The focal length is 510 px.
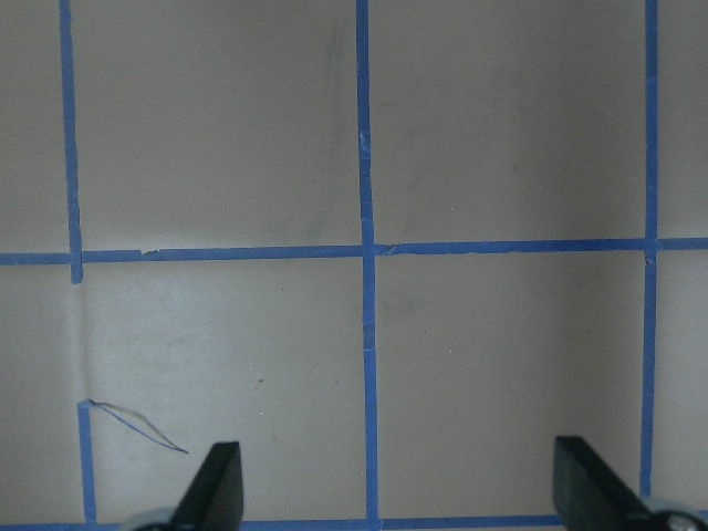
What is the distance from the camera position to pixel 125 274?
0.433 meters

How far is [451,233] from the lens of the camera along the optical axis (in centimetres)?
43.1

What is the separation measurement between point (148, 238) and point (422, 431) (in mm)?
284

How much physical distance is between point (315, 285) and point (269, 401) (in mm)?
107

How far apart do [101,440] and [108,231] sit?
181mm

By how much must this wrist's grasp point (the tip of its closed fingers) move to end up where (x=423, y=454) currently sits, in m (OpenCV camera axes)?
(0.046, 0.105, 0.284)

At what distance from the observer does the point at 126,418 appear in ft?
1.450

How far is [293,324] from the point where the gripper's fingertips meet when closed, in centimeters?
28.4

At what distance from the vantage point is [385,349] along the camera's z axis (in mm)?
438

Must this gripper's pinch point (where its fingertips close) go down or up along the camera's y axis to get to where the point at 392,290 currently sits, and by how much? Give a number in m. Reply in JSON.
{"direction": "up", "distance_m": 0.037}

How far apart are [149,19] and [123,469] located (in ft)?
1.248

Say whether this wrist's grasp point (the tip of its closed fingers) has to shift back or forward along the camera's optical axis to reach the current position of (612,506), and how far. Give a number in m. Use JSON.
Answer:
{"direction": "back", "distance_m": 0.049}

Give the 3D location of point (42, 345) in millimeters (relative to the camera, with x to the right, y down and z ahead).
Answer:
(-267, 68, 437)

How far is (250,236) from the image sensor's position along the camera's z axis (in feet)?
1.414

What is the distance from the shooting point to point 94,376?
0.439m

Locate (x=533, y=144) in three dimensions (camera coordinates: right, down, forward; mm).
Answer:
(147, -100, 426)

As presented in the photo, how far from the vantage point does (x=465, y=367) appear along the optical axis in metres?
0.439

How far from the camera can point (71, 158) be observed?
427 millimetres

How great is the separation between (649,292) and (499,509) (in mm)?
227

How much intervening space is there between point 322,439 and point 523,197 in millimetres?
267

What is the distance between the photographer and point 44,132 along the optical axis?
1.395ft

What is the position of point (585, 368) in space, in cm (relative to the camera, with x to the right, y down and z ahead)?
(19.6, 8.8, 43.9)
